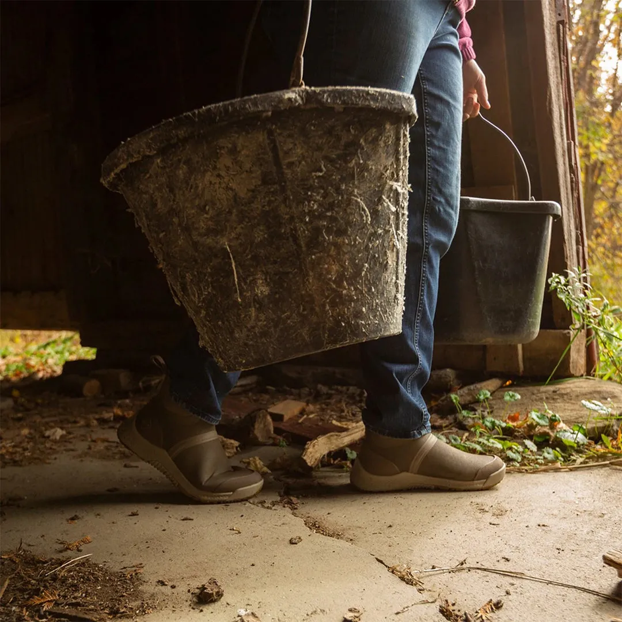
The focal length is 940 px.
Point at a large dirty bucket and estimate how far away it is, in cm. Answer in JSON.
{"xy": [279, 216], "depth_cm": 132.4}
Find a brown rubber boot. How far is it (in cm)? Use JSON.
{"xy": [421, 465], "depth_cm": 164.7}
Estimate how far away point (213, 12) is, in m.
2.780
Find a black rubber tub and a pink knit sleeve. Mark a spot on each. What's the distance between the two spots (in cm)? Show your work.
Black rubber tub: pixel (495, 272), depth ≈ 183.1 cm
Pink knit sleeve: pixel (465, 41), depth ≈ 175.8 cm
Offset in the image plane ≈ 43.5 cm
Depth offset = 183.1 - 175.8 = 7.3 cm
Distance = sqrt(offset in the image plane^2 + depth offset^2) = sqrt(43.5^2 + 7.3^2) = 44.1 cm
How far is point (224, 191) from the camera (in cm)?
131.7
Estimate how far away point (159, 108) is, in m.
2.918
